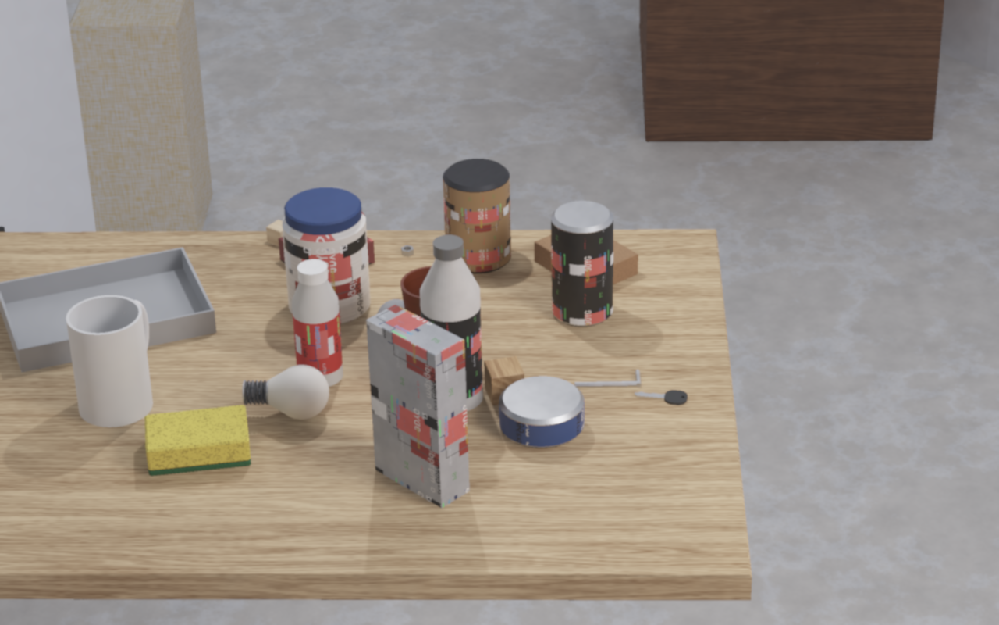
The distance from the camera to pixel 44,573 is 7 ft.
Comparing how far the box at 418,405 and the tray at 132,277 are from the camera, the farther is the tray.
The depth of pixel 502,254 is 8 ft.
